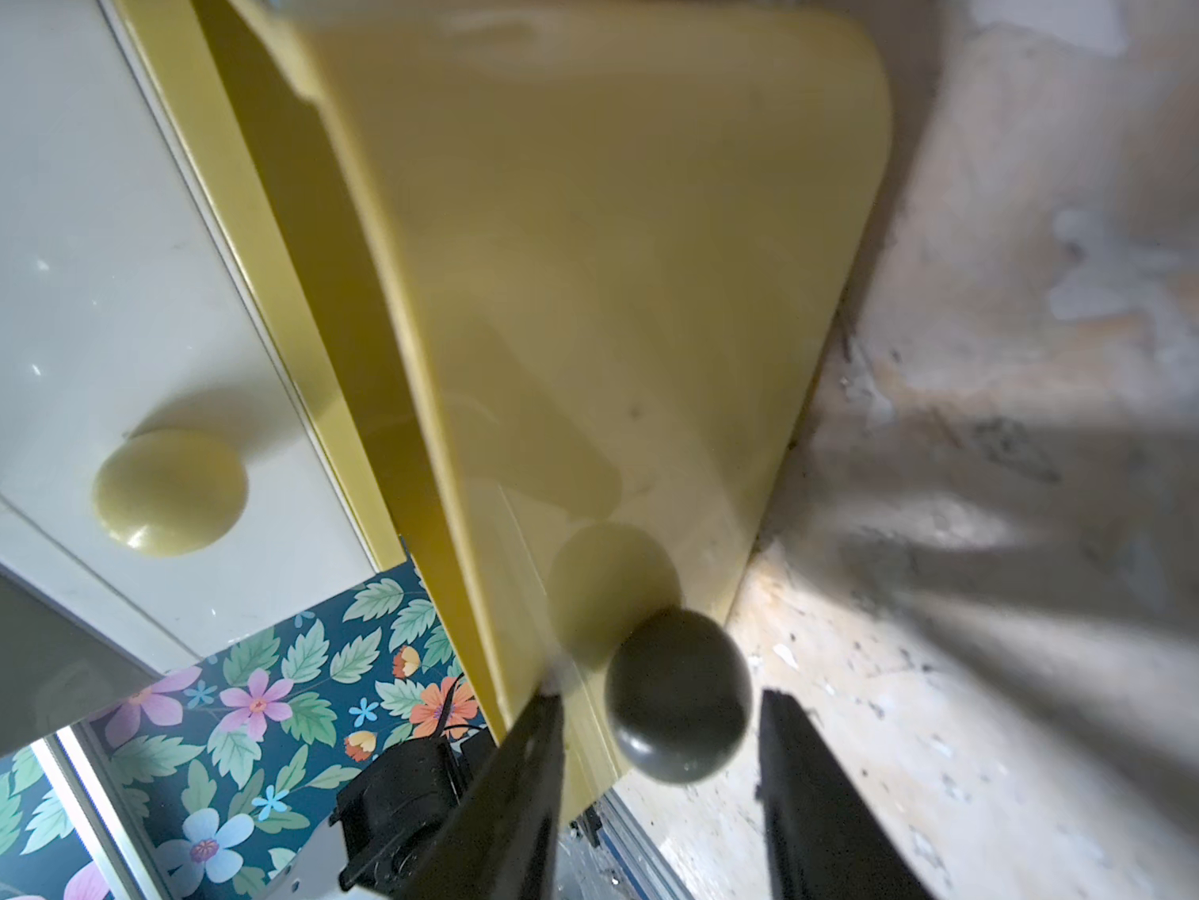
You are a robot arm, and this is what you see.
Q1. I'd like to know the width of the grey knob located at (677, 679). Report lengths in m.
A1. Approximately 0.025 metres.

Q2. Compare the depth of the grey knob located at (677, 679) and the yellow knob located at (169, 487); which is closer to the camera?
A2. The grey knob.

